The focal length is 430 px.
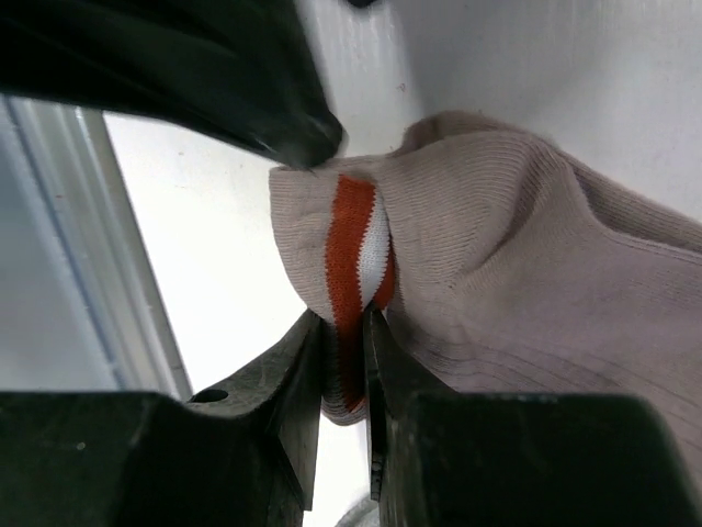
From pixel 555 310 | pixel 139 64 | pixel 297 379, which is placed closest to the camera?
pixel 139 64

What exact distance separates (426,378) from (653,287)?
0.209 feet

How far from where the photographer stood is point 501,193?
0.358 feet

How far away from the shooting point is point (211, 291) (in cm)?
20.9

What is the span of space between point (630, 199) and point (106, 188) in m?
0.231

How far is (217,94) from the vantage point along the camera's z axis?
68mm

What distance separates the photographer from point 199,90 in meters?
0.067

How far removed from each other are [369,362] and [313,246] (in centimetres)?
4.5

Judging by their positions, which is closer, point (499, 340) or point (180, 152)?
point (499, 340)

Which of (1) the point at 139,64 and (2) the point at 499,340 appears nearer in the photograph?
(1) the point at 139,64

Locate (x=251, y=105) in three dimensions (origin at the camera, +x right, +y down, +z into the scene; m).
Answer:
(-0.017, -0.025, 0.069)

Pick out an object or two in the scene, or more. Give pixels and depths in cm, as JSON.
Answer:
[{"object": "red-striped cuff", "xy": [353, 264], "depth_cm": 12.8}]

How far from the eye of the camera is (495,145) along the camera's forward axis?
106 millimetres

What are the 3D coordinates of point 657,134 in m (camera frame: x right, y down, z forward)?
(0.068, -0.029, 0.097)

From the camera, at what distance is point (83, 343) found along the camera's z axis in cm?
31.1

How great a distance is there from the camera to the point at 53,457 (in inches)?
1.22

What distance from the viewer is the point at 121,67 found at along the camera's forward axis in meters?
0.065
